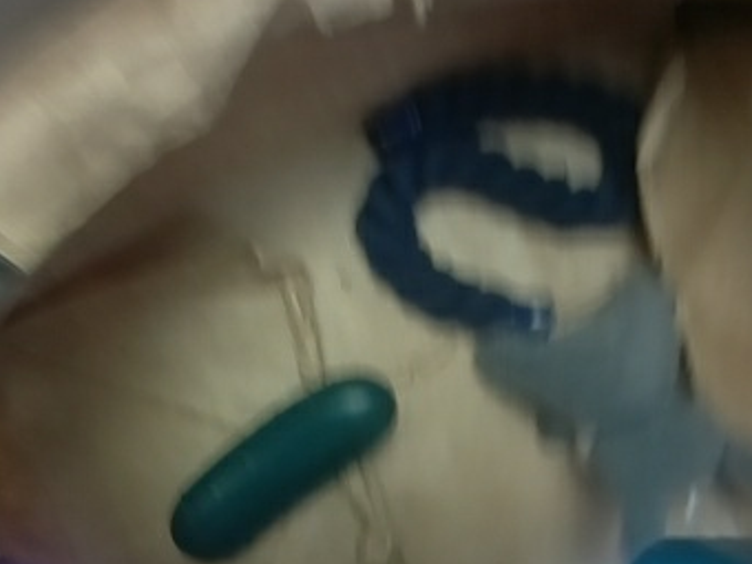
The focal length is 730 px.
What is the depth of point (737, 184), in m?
0.22
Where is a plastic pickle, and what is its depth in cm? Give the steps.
Location: (282, 465)
Edges: (176, 546), (384, 384)
Size in pixels = √((384 − 176)² + (546 − 384)²) = 264 px
True size ≈ 7.2 cm
Distance = focal length × true size / size in pixels = 730 × 7.2 / 264 = 19.9 cm
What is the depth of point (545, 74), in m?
0.21
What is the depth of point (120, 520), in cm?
21.2
